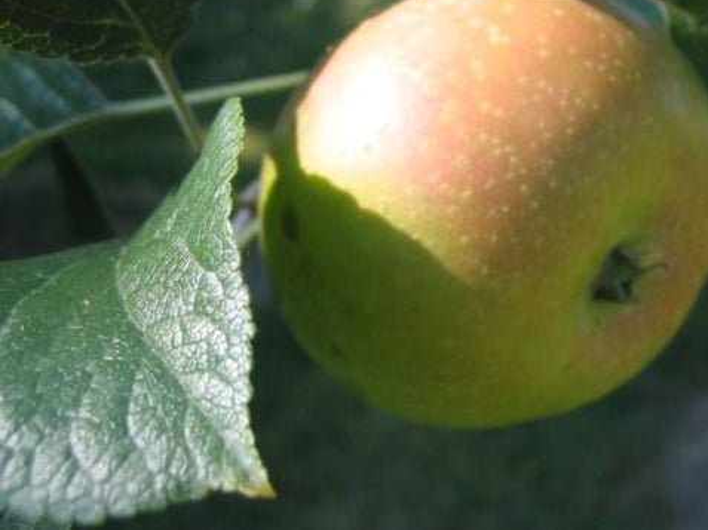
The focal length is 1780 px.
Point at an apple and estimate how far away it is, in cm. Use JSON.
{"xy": [492, 198], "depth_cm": 26.5}
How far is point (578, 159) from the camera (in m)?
0.268
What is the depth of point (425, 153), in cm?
26.6
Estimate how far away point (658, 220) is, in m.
0.285
